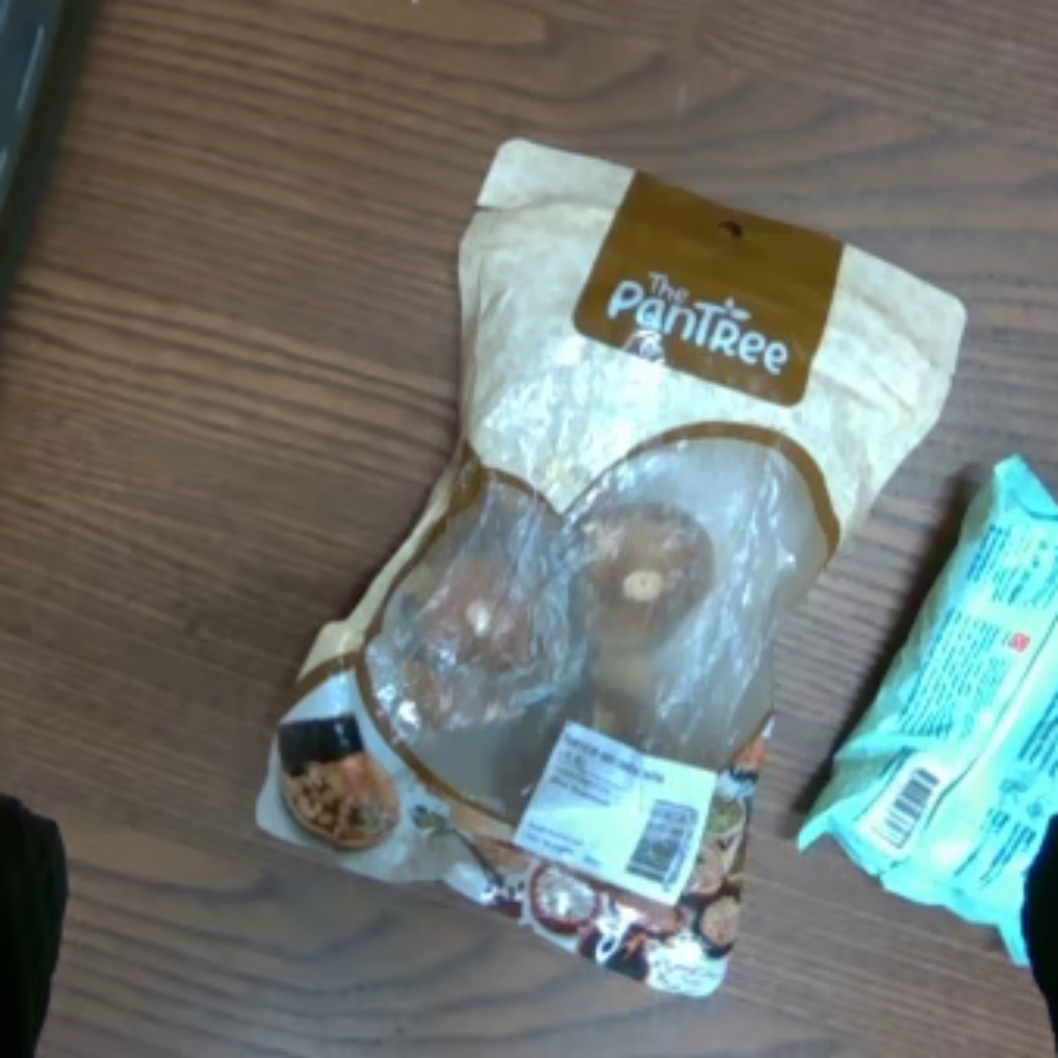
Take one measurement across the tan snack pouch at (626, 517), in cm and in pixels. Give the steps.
Physical size ≈ 21.8 cm
Endpoints: (479, 902), (744, 212)
Size in pixels = √((744 - 479)² + (902 - 212)²) = 739 px
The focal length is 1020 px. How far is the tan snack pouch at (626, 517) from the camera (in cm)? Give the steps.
Distance from the camera = focal length · physical size / size in pixels = 1020 · 21.8 / 739 = 30.1 cm
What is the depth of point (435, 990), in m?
0.310
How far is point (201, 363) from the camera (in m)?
0.320
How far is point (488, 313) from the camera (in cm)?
29.7
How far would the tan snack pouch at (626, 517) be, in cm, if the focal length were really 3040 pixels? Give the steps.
Distance from the camera = focal length · physical size / size in pixels = 3040 · 21.8 / 739 = 89.7 cm
